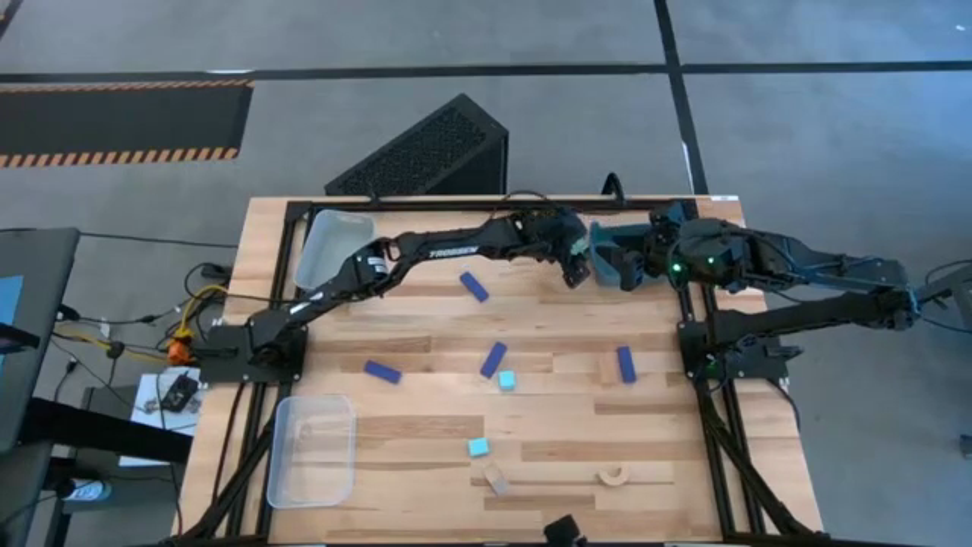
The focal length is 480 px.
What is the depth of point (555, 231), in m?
0.901
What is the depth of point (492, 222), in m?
0.889
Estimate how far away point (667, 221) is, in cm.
69.2
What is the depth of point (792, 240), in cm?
66.1
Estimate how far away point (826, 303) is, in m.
0.797
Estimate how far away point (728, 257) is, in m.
0.633
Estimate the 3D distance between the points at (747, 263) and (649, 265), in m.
0.139
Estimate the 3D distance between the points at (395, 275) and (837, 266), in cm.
65.9
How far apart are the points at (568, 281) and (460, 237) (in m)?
0.264
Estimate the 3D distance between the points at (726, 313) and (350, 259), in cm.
69.8
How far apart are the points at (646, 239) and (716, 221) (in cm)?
17.4
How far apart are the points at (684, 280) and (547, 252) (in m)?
0.306
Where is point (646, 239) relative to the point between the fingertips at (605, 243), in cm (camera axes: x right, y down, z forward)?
6.4, -0.7, -1.6
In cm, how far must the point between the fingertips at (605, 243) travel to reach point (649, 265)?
9.8
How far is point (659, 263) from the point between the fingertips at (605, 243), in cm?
11.2
